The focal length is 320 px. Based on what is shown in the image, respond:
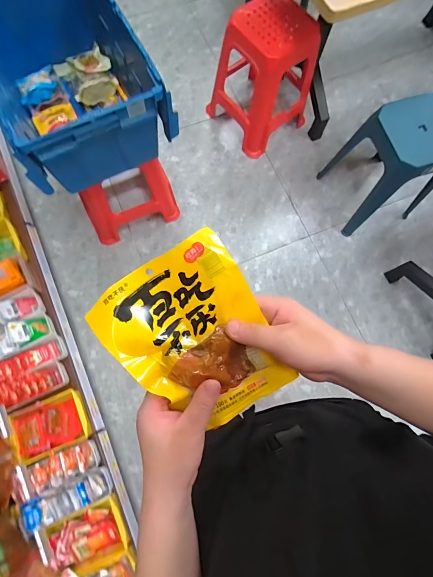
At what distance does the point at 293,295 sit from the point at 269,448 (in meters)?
1.18

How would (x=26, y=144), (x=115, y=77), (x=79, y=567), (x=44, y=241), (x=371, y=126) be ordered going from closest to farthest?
(x=26, y=144)
(x=79, y=567)
(x=115, y=77)
(x=371, y=126)
(x=44, y=241)

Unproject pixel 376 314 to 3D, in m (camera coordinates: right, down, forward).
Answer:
(0.756, 0.128, 1.521)

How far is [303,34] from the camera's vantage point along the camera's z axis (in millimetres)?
1382

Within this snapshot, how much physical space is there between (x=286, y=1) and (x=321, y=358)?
5.422ft

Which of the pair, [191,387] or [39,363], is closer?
[191,387]

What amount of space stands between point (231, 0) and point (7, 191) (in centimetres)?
178.4

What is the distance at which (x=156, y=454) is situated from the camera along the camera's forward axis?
32.1 cm

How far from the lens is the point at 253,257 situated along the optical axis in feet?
5.21

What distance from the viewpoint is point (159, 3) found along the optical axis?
204.1 centimetres

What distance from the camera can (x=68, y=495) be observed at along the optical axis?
1027 mm

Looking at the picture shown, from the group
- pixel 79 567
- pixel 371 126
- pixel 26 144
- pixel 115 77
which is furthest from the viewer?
pixel 371 126

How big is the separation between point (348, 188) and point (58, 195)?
148.6 centimetres

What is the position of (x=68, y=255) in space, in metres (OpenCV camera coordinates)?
(-0.705, -0.152, 1.530)

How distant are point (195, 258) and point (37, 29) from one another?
1348 millimetres

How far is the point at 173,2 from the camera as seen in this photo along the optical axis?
202.1 cm

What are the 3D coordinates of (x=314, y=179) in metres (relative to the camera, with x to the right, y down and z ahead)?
(0.510, -0.569, 1.714)

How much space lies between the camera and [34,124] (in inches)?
44.03

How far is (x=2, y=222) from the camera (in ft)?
4.33

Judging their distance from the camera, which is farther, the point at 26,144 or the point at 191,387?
the point at 26,144

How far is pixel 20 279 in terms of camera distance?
1.22 m

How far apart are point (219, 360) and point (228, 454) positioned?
20.8 centimetres

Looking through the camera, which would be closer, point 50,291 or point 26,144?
point 26,144
